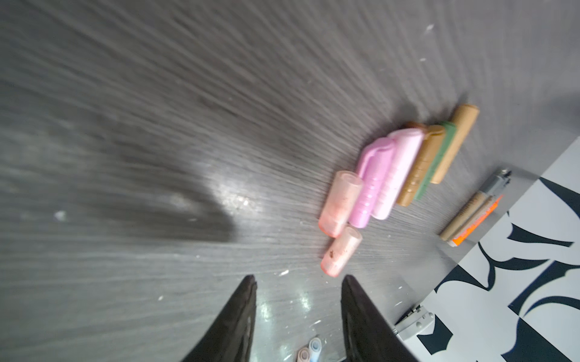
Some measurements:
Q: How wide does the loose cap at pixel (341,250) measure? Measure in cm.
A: 1.6
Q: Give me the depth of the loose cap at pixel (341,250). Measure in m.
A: 0.142
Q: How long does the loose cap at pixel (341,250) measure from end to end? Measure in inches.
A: 1.5
